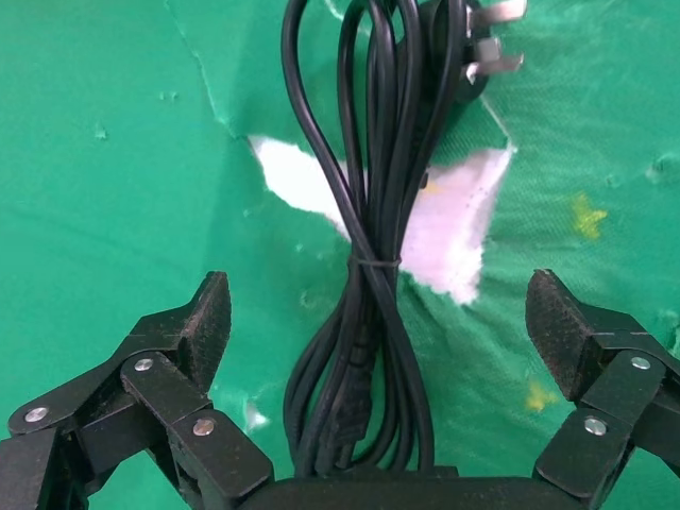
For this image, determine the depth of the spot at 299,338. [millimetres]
214 mm.
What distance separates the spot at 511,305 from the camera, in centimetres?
18.7 cm.
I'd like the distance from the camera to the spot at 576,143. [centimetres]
17.6 cm.
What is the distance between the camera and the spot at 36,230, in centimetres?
24.9 cm.
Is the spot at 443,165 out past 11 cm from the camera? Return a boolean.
True
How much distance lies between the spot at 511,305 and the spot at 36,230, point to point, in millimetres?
242 mm.
